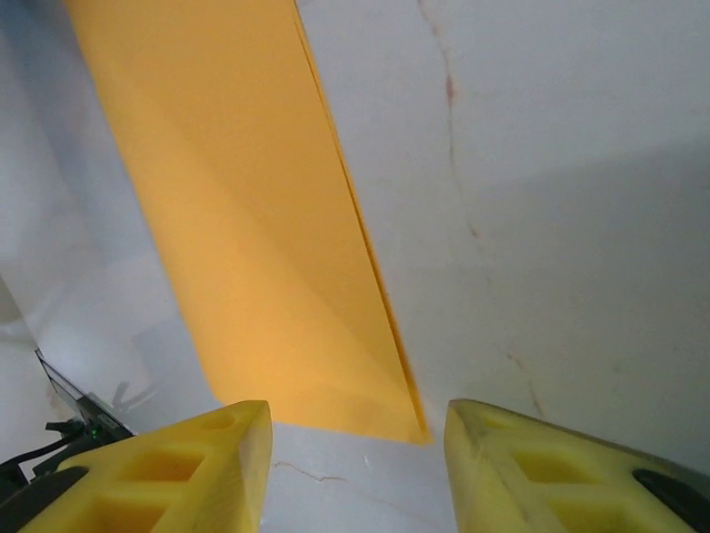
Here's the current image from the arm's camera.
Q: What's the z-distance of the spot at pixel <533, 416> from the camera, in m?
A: 0.081
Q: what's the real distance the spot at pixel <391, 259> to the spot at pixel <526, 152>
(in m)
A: 0.035
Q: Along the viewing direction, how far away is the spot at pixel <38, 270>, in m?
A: 0.372
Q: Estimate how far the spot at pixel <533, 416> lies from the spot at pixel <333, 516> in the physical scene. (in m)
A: 0.109
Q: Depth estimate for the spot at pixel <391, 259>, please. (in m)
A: 0.090
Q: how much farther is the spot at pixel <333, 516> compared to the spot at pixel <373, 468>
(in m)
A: 0.033
